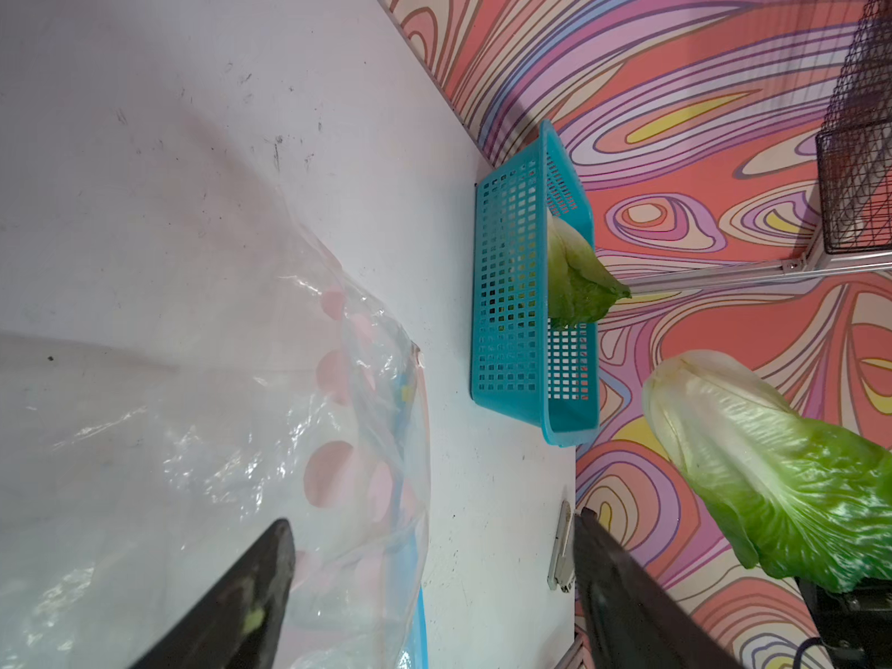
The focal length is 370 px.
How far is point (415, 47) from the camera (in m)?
0.439
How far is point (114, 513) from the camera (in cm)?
17.2
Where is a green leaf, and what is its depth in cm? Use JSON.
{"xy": [815, 503], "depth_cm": 26.1}
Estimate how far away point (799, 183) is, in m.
0.580
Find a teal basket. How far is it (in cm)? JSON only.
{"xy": [532, 363], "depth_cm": 39.8}
